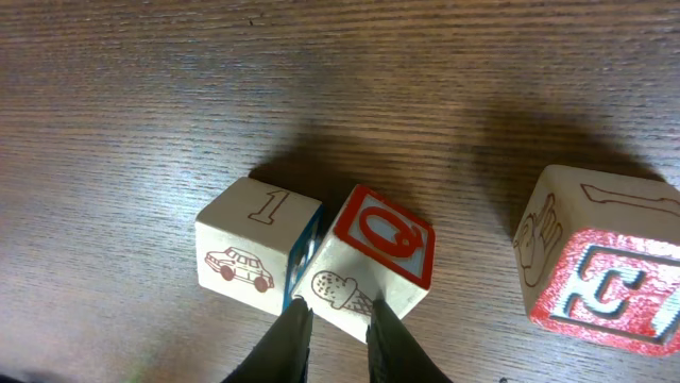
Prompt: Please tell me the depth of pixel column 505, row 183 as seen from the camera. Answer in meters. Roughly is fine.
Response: Approximately 0.10 m.

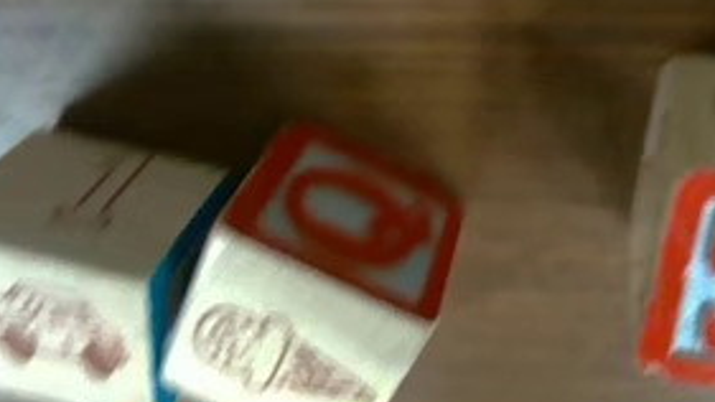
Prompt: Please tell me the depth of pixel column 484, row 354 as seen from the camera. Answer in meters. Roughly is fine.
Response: Approximately 0.14 m.

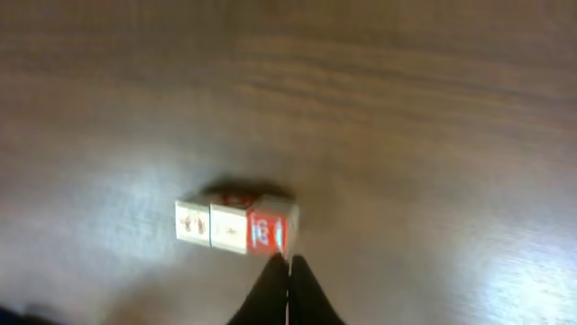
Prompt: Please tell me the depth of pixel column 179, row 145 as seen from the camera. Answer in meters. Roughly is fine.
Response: Approximately 0.25 m.

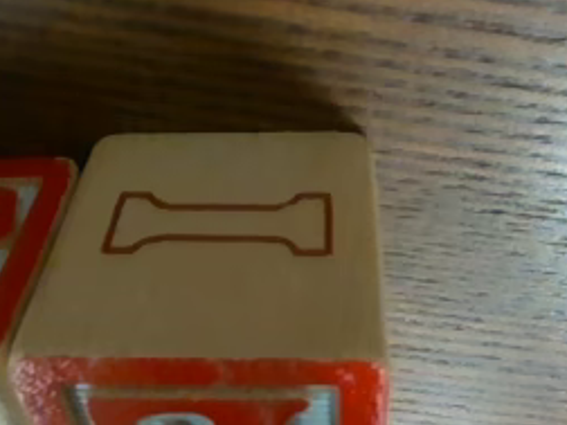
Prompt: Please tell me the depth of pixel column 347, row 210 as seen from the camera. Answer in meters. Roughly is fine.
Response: Approximately 0.07 m.

